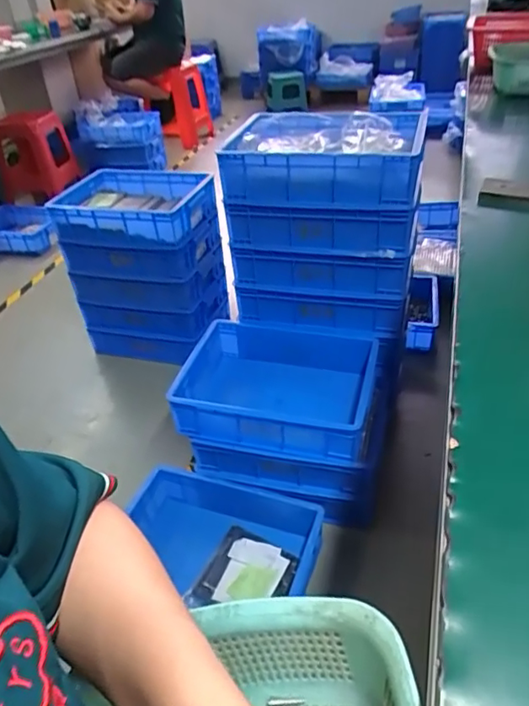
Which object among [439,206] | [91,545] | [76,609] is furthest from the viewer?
[439,206]

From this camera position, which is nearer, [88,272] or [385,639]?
[385,639]

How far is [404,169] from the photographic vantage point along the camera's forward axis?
0.97 meters

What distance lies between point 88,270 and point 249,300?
0.57 m

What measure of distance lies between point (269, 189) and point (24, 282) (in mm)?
1457

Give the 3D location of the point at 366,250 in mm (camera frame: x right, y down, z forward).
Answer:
(210, -211, 1117)

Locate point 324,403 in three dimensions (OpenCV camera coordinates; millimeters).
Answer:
(148, 123, 1333)

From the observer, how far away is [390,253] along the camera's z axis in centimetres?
110.1

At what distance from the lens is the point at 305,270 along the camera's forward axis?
3.921 ft

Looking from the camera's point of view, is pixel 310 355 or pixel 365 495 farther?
pixel 310 355

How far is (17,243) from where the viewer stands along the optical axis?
2303 mm

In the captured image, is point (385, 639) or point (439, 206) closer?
point (385, 639)

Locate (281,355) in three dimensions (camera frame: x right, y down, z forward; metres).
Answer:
(0.042, 0.005, 1.320)

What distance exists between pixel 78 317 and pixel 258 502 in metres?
1.32

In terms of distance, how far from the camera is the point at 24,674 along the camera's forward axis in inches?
7.74

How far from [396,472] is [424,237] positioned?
3.173 ft

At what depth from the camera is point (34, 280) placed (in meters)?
2.15

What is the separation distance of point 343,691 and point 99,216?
1.33 meters

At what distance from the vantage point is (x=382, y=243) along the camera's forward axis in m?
1.10

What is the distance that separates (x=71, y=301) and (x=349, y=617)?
207.2cm

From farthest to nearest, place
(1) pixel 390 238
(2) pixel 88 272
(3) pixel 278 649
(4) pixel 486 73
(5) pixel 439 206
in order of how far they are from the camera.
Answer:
(5) pixel 439 206
(2) pixel 88 272
(4) pixel 486 73
(1) pixel 390 238
(3) pixel 278 649

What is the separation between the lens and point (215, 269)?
65.75 inches

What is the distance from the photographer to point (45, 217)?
7.734 feet
